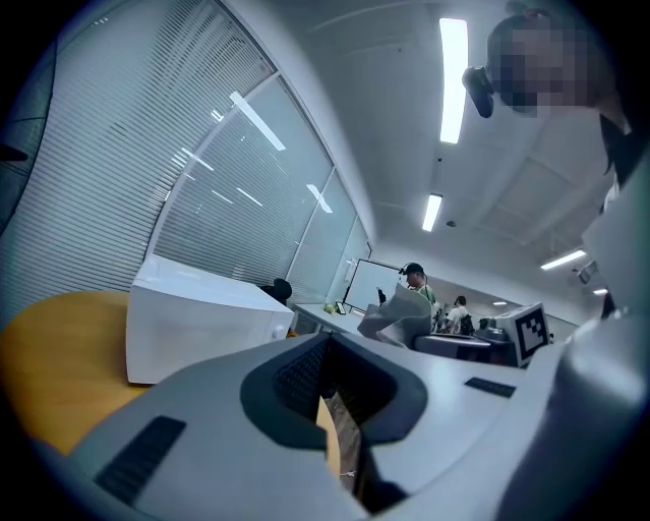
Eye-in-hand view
The actual distance between the microwave at pixel (193, 325) and pixel (242, 232) is close to 0.81 m.
Taking the microwave at pixel (193, 325) as the reference, pixel (438, 234) is farther away by 3.23 m.
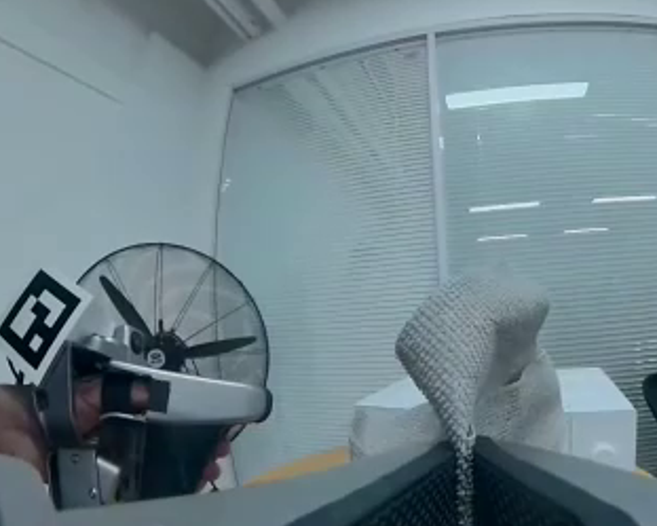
The actual distance between the cloth at pixel (467, 360) and pixel (609, 463) is close to 0.42 m.
Taking the cloth at pixel (467, 360) as the reference, pixel (645, 317) is farther away by 0.59 m.
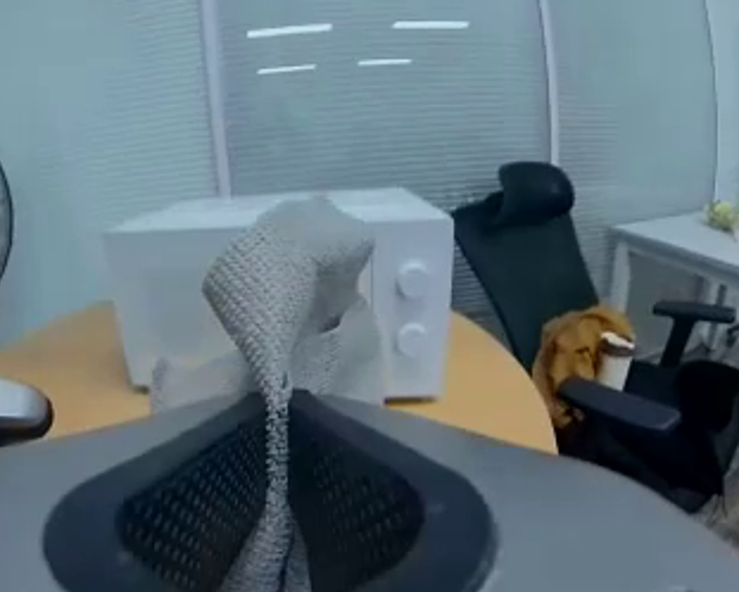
The actual distance between pixel (417, 267) and the cloth at pixel (281, 300) is close to 0.33 m.
Taking the cloth at pixel (281, 300) as the reference, pixel (148, 334) is farther away by 0.34 m.
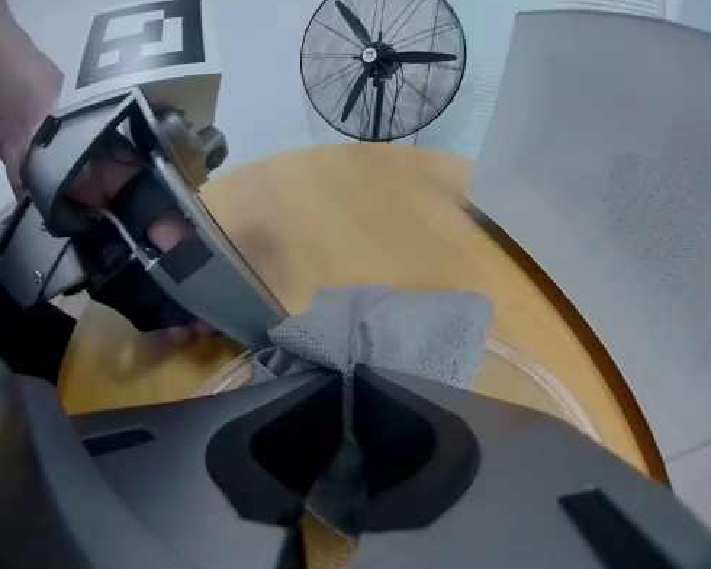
The actual distance between pixel (248, 147) and the cloth at pixel (411, 322) is close to 1.36 m.
